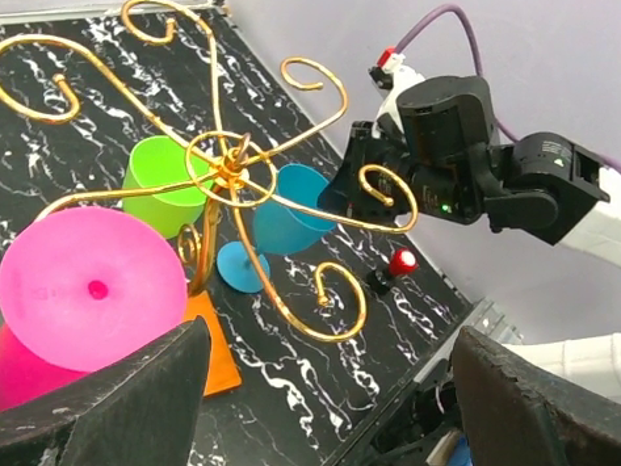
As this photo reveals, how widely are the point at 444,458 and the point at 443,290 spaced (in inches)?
11.12

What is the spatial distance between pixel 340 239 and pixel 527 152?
0.412 m

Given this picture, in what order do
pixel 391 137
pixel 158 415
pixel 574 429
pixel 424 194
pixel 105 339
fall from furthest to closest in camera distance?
pixel 391 137 > pixel 424 194 > pixel 105 339 > pixel 158 415 > pixel 574 429

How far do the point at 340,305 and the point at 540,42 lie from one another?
44.1 cm

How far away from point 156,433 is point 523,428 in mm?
73

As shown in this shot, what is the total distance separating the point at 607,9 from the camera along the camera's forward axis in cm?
61.2

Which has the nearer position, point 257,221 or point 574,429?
point 574,429

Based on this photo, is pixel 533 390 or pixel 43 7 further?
pixel 43 7

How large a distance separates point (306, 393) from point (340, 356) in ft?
0.256

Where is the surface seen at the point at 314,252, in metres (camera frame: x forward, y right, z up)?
(0.752, 0.007, -0.029)

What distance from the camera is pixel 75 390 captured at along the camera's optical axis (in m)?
0.093

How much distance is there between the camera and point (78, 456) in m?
0.075

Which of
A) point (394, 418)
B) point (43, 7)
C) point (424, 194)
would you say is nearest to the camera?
point (424, 194)

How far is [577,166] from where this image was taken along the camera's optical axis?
401 millimetres

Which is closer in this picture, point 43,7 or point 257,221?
point 257,221

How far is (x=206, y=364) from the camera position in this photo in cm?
14.9

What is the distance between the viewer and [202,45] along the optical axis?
2.929 ft

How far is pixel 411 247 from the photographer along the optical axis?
34.43 inches

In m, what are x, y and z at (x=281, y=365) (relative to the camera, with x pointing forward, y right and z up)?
(0.623, -0.035, -0.162)

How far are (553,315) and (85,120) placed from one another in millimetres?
760

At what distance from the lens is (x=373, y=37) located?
83.7 centimetres

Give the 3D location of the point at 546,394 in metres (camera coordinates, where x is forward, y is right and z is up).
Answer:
(0.085, 0.041, -0.028)

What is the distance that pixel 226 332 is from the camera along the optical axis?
2.010 ft
